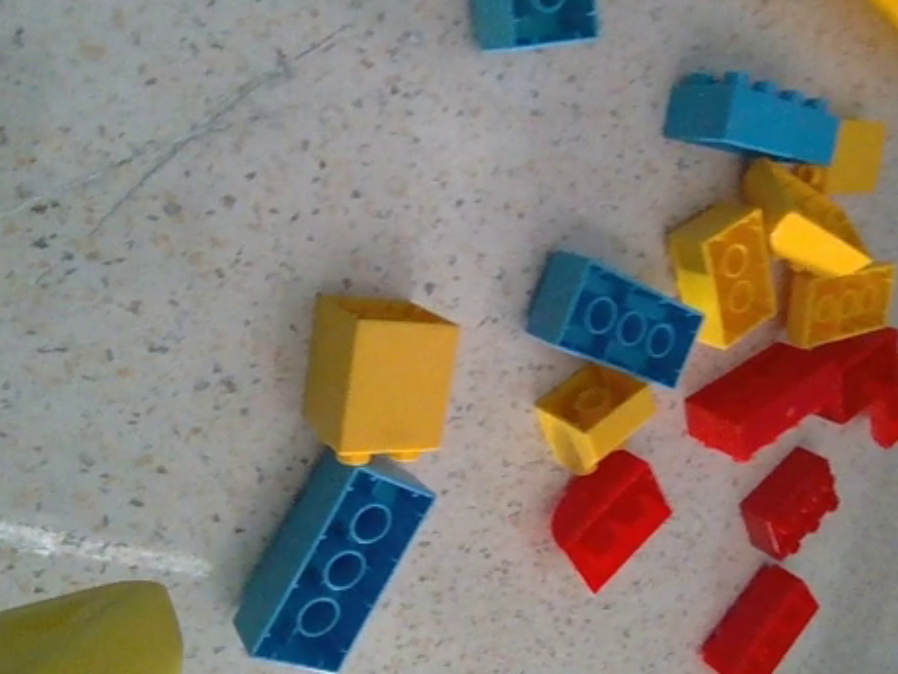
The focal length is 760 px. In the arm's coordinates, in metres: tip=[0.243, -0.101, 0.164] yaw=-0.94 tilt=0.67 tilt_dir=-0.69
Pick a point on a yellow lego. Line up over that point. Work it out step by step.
Yellow lego: at (380, 351)
Where the gripper would land: (218, 336)
Gap right in the picture ≈ 0.034 m
Gap up in the picture ≈ -0.003 m
Picture right, in the arm's axes = (cos(yaw), sin(yaw)) = (cos(-0.94), sin(-0.94)) = (0.590, -0.808)
Picture up, in the arm's axes = (-sin(yaw), cos(yaw)) = (0.808, 0.590)
Move = gap right · picture right + gap up · picture up = 0.034 · (0.590, -0.808) + (-0.003) · (0.808, 0.590) = (0.018, -0.029) m
Goal = tip + move = (0.243, -0.101) + (0.018, -0.029) = (0.261, -0.130) m
Distance to move = √(0.018² + (-0.029)²) = 0.034 m
Lined up before moving (within 0.02 m)? 0.034 ≥ 0.02, so no
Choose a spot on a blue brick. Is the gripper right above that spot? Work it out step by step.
Blue brick: at (326, 569)
Where the gripper would land: (218, 336)
Gap right in the picture ≈ 0.016 m
Gap up in the picture ≈ -0.070 m
Picture right, in the arm's axes = (cos(yaw), sin(yaw)) = (cos(-0.94), sin(-0.94)) = (0.590, -0.808)
Picture up, in the arm's axes = (-sin(yaw), cos(yaw)) = (0.808, 0.590)
Move = gap right · picture right + gap up · picture up = 0.016 · (0.590, -0.808) + (-0.070) · (0.808, 0.590) = (-0.047, -0.054) m
Goal = tip + move = (0.243, -0.101) + (-0.047, -0.054) = (0.196, -0.155) m
Distance to move = √((-0.047)² + (-0.054)²) = 0.072 m
Lined up (within 0.02 m)? 0.072 ≥ 0.02, so no
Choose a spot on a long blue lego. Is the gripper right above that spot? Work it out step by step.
Long blue lego: at (737, 115)
Where the gripper would land: (218, 336)
Gap right in the picture ≈ 0.170 m
Gap up in the picture ≈ 0.057 m
Picture right, in the arm's axes = (cos(yaw), sin(yaw)) = (cos(-0.94), sin(-0.94)) = (0.590, -0.808)
Picture up, in the arm's axes = (-sin(yaw), cos(yaw)) = (0.808, 0.590)
Move = gap right · picture right + gap up · picture up = 0.170 · (0.590, -0.808) + 0.057 · (0.808, 0.590) = (0.146, -0.104) m
Goal = tip + move = (0.243, -0.101) + (0.146, -0.104) = (0.389, -0.205) m
Distance to move = √(0.146² + (-0.104)²) = 0.179 m
Lined up (within 0.02 m)? 0.179 ≥ 0.02, so no
